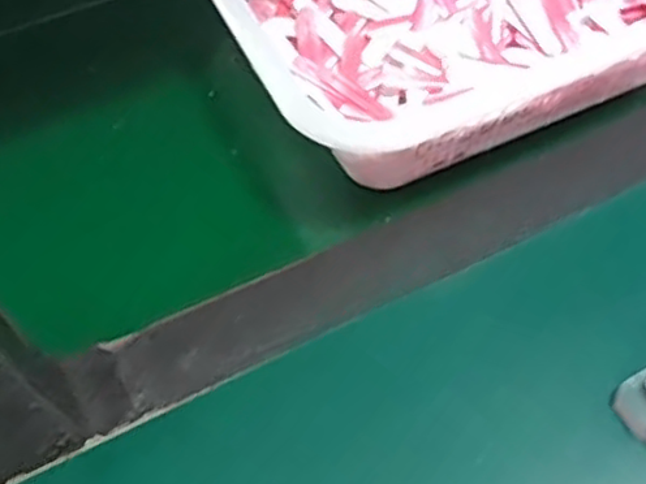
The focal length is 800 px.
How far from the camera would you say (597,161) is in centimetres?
42.8

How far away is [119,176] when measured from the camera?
1.553 feet

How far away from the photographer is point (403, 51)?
423 mm

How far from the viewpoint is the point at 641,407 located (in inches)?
13.68

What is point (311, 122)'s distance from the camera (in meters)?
0.384

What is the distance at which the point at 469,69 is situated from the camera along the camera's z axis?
0.419 metres

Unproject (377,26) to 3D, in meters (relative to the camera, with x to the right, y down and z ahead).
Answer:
(0.031, -0.116, 0.433)

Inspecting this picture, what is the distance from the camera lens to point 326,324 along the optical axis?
1.296 ft

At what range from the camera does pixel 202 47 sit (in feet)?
1.616

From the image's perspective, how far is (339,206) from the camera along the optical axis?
0.434 meters
